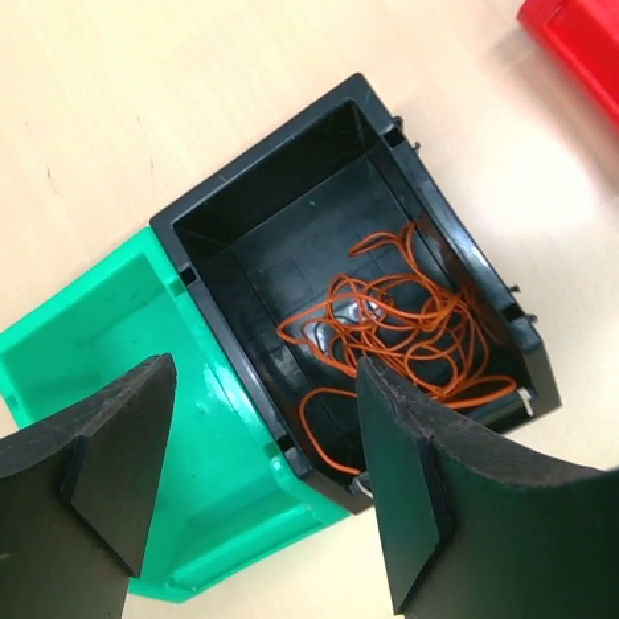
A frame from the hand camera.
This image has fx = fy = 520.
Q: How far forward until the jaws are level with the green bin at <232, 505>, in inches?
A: about 1.0 in
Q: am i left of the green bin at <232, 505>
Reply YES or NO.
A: NO
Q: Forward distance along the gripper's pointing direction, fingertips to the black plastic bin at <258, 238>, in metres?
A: about 0.151 m
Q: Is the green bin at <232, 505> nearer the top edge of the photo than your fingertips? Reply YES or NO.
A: NO
